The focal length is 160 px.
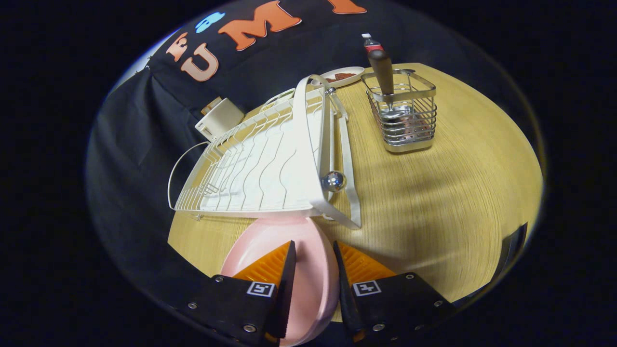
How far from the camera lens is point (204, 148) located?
878mm

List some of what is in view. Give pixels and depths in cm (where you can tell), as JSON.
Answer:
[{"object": "plate", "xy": [271, 241], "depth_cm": 17.0}, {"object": "small shiny metal ball", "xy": [334, 180], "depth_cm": 10.4}, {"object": "dish rack", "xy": [260, 164], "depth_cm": 29.1}, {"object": "bench", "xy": [433, 202], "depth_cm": 12.3}, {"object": "basket", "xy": [403, 117]}, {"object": "small white dish", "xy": [342, 75], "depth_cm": 40.3}]

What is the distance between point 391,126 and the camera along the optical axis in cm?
15.1

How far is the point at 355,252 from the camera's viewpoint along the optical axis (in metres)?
0.11

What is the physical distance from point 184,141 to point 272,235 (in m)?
1.04

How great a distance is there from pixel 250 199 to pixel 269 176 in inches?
2.12

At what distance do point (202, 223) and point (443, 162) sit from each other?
18.23 inches

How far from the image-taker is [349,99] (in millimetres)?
318

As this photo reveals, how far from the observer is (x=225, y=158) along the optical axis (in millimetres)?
408

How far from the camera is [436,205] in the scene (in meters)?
0.12

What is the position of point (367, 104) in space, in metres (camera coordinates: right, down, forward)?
(0.110, -0.174, 0.273)

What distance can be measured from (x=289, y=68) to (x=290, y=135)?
52.0 cm

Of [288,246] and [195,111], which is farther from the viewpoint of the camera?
[195,111]

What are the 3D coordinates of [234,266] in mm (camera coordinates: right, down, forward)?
(-105, 132, 161)

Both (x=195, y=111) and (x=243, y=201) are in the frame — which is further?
(x=195, y=111)

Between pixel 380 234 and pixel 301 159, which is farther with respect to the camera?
pixel 380 234

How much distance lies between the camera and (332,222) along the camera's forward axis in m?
0.16

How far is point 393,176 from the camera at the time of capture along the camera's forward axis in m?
0.16
